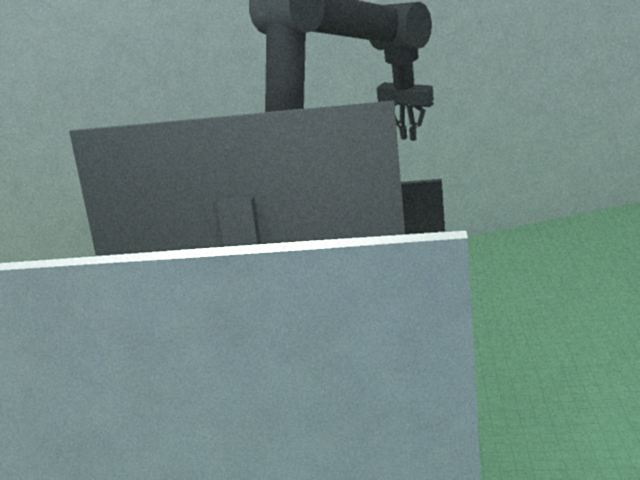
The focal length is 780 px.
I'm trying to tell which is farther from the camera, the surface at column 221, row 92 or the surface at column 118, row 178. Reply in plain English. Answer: That would be the surface at column 221, row 92.
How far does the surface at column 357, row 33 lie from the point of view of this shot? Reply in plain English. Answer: Close to 152 cm.
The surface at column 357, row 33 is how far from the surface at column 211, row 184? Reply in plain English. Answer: The distance is about 49 cm.
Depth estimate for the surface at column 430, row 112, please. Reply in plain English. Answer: Around 401 cm.
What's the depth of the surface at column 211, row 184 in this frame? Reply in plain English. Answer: Close to 124 cm.
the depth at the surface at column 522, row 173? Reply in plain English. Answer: 425 cm, roughly.
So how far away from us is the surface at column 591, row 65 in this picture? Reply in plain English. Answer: I'd say 419 cm.
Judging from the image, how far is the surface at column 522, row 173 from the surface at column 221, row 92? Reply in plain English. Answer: They're about 170 cm apart.
